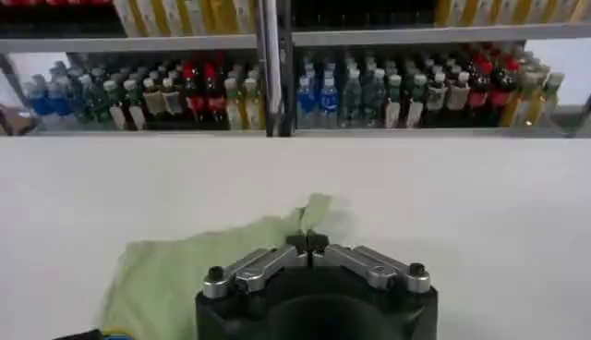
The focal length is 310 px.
distance the spot at (61, 89) to the spot at (234, 29) (m) ... 0.656
distance the spot at (402, 119) to the spot at (310, 130) (m) ... 0.324
distance the spot at (226, 112) to the spot at (307, 129) (m) ... 0.292
the spot at (61, 89) depth (from camera) (m) ... 1.054
the spot at (307, 129) range from camera (m) ... 1.073
measured depth of the spot at (310, 130) (m) ... 1.075
the spot at (234, 29) depth (from camera) (m) ... 0.939
